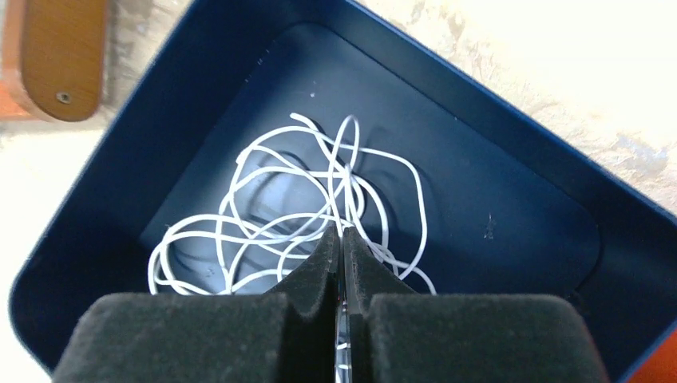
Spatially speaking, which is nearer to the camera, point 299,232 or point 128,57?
point 299,232

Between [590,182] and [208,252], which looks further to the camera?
[208,252]

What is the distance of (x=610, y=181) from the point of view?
98 mm

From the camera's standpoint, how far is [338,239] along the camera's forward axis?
0.408 feet

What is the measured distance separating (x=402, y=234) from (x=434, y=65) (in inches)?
3.15

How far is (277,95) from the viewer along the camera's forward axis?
0.176m

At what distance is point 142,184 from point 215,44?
0.243 feet

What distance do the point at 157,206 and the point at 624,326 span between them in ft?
0.676

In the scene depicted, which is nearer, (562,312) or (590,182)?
(562,312)

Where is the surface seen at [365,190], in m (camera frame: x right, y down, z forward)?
(0.010, -0.003, 0.167)

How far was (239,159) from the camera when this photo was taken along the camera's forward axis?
0.580 feet

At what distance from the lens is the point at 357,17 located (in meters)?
0.121

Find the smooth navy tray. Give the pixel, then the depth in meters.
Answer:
[511,200], 0.153 meters

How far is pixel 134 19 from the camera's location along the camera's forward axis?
197 millimetres

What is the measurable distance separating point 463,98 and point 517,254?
0.249 ft

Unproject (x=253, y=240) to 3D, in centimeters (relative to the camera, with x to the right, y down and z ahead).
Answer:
(-4.5, 2.1, 16.9)

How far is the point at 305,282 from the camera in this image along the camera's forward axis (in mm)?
86

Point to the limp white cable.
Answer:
(280, 231)

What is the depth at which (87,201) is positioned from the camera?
5.57 inches
